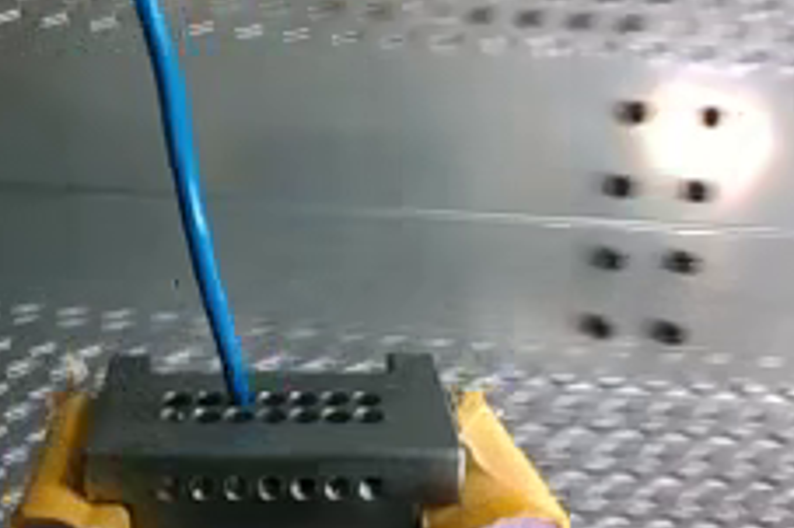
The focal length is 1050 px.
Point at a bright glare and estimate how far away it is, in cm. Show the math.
Location: (718, 155)
Edges: (655, 119), (768, 158)
Size in pixels = √((768 - 655)² + (158 - 119)²) = 120 px
Physical size ≈ 4.9 cm
Depth = focal length · physical size / size in pixels = 1050 · 4.9 / 120 = 42.9 cm
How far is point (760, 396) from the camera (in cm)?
45.4
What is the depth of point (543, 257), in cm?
44.5
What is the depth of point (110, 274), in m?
0.455
